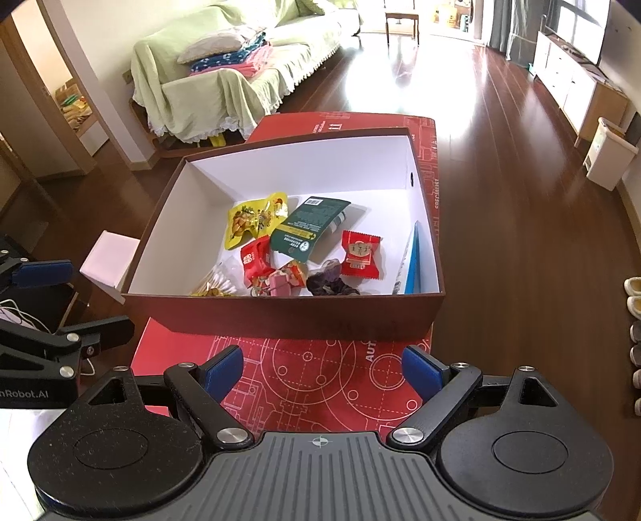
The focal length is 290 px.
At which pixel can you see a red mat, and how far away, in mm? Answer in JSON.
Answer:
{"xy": [320, 376], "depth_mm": 318}

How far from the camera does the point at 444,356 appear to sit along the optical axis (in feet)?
3.044

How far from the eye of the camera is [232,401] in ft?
1.041

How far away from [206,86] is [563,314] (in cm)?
189.9

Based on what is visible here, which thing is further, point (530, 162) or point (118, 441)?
point (530, 162)

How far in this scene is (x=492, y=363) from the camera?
0.878 metres

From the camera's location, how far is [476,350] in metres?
0.914

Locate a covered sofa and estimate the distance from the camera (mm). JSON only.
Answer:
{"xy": [224, 76], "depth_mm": 1125}

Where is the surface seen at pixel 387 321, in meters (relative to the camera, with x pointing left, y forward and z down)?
(-0.063, 0.273, 0.041)

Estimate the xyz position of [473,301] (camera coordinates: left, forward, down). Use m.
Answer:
(-0.570, 1.005, 0.088)

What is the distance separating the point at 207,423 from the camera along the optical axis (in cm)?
6.1

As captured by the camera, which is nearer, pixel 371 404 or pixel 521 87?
pixel 371 404

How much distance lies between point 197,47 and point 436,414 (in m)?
1.883

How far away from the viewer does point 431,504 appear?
0.037 m

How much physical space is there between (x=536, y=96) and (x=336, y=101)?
1.801 metres

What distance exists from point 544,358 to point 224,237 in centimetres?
110.3

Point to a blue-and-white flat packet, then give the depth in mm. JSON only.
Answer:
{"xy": [412, 260], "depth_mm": 329}

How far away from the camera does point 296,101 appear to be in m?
1.882

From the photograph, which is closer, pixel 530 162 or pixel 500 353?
pixel 500 353

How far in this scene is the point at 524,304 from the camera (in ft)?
3.141
